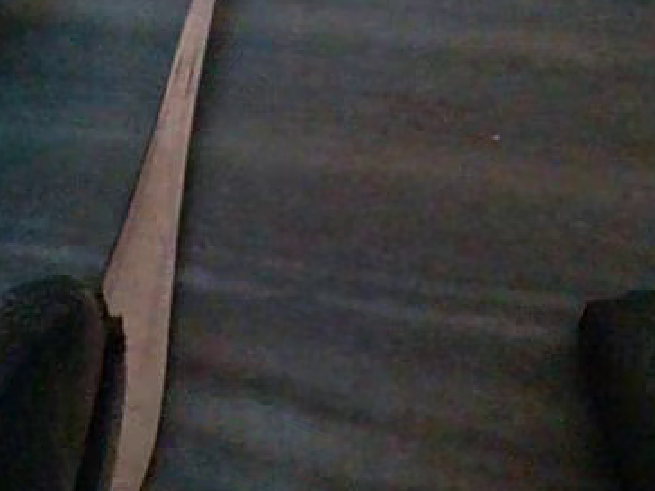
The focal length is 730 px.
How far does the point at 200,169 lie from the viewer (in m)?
0.111

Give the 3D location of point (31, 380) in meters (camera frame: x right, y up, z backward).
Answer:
(-0.031, -0.014, -0.074)

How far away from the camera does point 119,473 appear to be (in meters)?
0.089

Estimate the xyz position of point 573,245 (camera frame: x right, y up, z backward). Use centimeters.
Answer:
(3.5, 0.0, -10.7)

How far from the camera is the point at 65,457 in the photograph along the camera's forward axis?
0.277 ft

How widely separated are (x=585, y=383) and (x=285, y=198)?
0.158 feet

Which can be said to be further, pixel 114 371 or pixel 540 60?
pixel 540 60

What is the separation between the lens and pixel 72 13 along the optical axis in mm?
125

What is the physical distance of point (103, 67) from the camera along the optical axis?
11.9 centimetres

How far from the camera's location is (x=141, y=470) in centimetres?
8.9

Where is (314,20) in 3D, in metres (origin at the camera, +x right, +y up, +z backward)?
(-0.003, 0.038, -0.125)

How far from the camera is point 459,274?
0.341 ft

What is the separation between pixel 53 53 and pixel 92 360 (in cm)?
5.7

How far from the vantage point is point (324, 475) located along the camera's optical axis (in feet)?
0.295

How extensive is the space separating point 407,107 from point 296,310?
0.127 ft

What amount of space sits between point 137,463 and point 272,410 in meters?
0.018

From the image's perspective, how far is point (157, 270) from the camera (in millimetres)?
102

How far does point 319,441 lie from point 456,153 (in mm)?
49

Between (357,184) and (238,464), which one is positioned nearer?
(238,464)

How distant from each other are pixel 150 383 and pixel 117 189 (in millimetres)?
31

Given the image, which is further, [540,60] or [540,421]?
[540,60]
